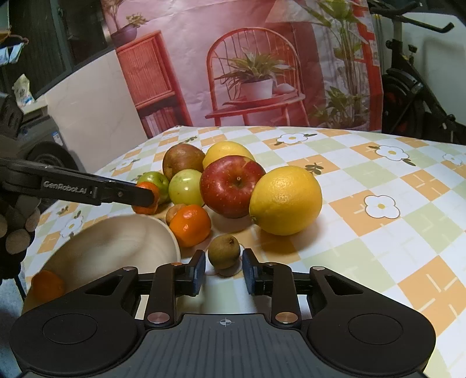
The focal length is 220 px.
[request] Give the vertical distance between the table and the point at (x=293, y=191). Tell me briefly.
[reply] Measured up from the table, the point at (x=293, y=191) is at 4.6 centimeters.
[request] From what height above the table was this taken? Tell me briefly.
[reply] The camera is 13.7 centimeters above the table.
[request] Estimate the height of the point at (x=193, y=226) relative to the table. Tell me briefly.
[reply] The point at (x=193, y=226) is 2.5 centimeters above the table.
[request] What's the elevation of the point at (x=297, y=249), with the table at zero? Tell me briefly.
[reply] The point at (x=297, y=249) is 0.0 centimeters above the table.
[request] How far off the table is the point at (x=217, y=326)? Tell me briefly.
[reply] The point at (x=217, y=326) is 7.9 centimeters above the table.
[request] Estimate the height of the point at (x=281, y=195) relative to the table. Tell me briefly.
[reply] Relative to the table, the height of the point at (x=281, y=195) is 4.5 centimeters.
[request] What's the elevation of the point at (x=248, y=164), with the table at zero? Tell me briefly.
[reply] Relative to the table, the height of the point at (x=248, y=164) is 5.0 centimeters.
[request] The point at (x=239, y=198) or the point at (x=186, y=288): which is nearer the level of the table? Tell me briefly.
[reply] The one that's lower is the point at (x=239, y=198).
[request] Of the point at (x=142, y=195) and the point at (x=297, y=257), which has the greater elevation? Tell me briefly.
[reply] The one that's higher is the point at (x=142, y=195).
